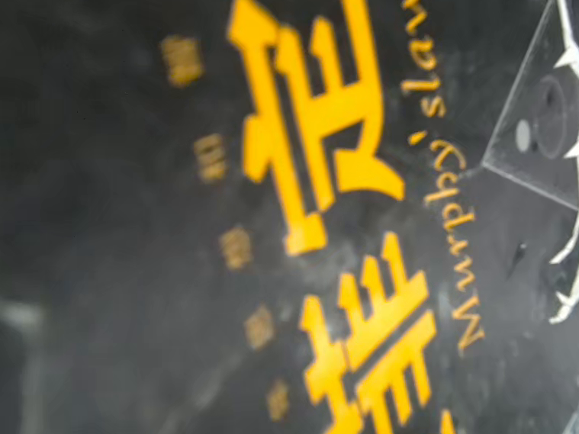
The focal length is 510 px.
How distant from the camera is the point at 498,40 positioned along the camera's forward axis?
82 mm

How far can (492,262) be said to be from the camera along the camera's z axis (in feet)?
0.267

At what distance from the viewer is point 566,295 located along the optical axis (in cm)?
10.2

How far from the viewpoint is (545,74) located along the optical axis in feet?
0.312

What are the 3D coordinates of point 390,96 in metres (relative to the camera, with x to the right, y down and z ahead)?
(0.013, -0.014, 0.064)

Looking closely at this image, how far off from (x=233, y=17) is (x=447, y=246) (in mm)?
43

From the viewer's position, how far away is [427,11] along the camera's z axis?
0.068m

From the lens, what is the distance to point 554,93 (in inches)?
3.87

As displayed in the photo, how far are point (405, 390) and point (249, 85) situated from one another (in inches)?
1.62

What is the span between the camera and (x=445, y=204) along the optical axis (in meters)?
0.072

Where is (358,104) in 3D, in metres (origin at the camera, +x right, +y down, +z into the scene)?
(0.008, -0.012, 0.060)

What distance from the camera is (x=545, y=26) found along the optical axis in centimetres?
9.5

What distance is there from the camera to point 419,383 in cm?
6.8

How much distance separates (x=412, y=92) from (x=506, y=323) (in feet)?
0.138

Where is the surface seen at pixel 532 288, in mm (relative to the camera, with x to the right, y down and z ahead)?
(45, 13, 91)
